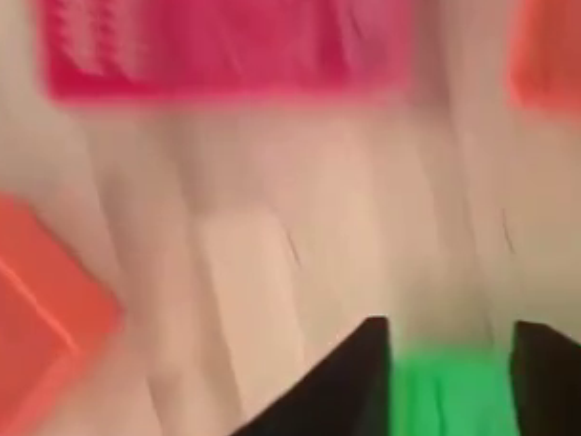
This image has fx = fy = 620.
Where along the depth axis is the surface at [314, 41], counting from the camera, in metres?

0.286

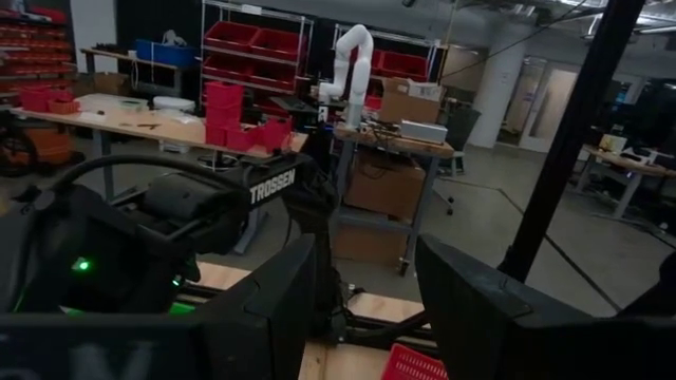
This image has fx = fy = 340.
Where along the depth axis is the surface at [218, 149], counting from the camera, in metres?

2.193

